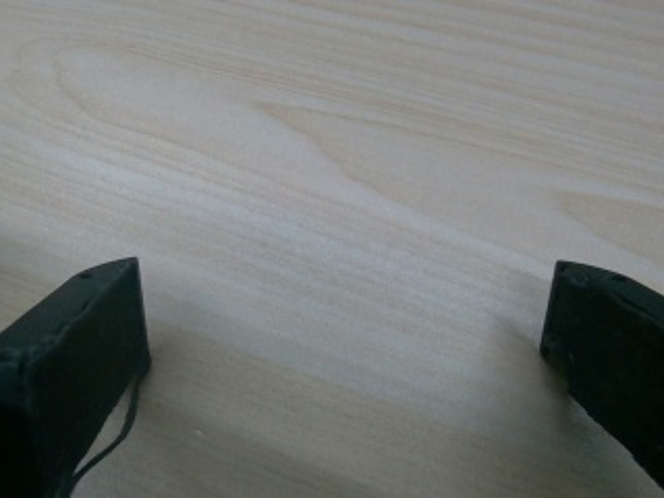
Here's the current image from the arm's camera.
Where along the depth axis is point 399,445, counting from the camera?
[A] 5.5 inches
[B] 3.7 inches
Answer:
[B]
Point 353,206 and point 389,38: distance?
[A] 1.3 inches
[B] 5.6 inches
[C] 0.6 inches
[D] 2.7 inches
Answer:
[D]
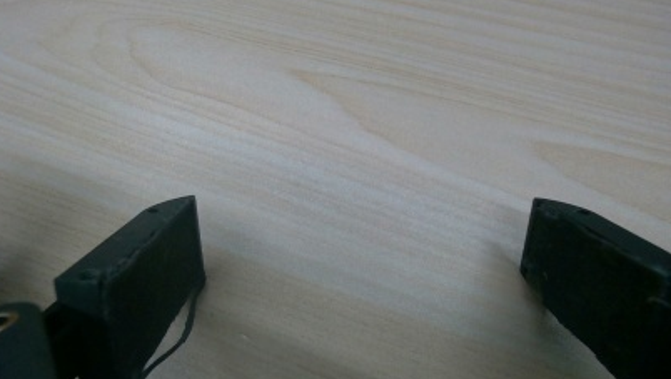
Where along the depth axis is point 421,89, counting from the camera?
[A] 5.2 inches
[B] 9.7 inches
[C] 2.8 inches
[D] 1.5 inches
Answer:
[A]
Point 504,334 and point 421,89: distance?
[A] 1.9 inches
[B] 3.3 inches
Answer:
[B]
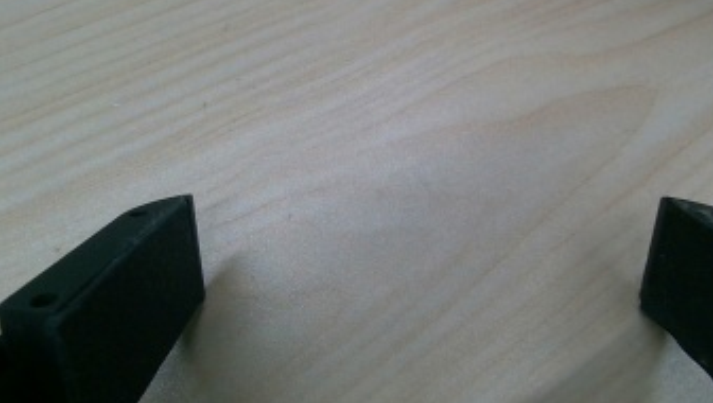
Where along the depth axis is point 26,13, counting from the camera?
[A] 5.5 inches
[B] 3.3 inches
[C] 2.0 inches
Answer:
[A]
Point 26,13 and point 576,92: distance?
[A] 6.3 inches
[B] 13.8 inches
Answer:
[A]
